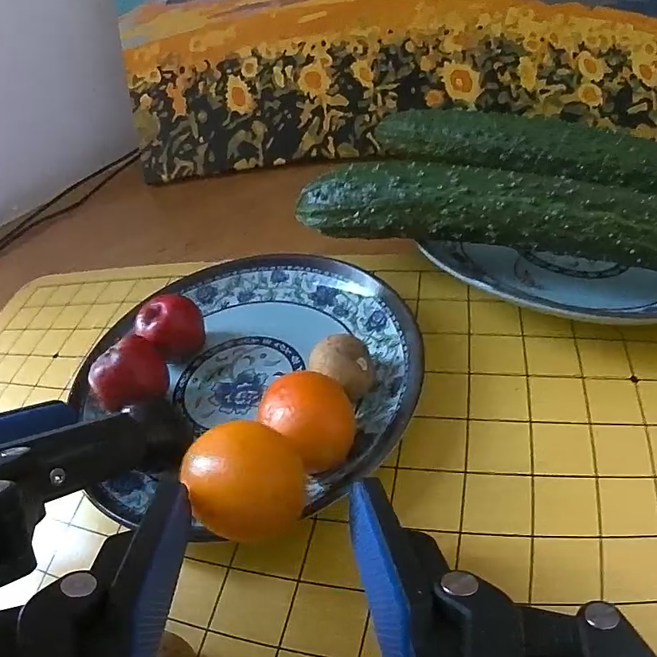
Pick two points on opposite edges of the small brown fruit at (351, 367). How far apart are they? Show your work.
Physical size ≈ 2.5 cm
Edges: (318, 342), (374, 384)
Size in pixels = √((374 − 318)² + (384 − 342)²) = 70 px
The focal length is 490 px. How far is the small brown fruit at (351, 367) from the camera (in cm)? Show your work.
Distance = focal length × physical size ÷ size in pixels = 490 × 2.5 ÷ 70 = 17.5 cm
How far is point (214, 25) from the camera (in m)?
0.32
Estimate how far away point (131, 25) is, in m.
0.34
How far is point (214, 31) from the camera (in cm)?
32.6
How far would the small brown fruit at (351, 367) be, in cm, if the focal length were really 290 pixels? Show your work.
Distance = focal length × physical size ÷ size in pixels = 290 × 2.5 ÷ 70 = 10.4 cm
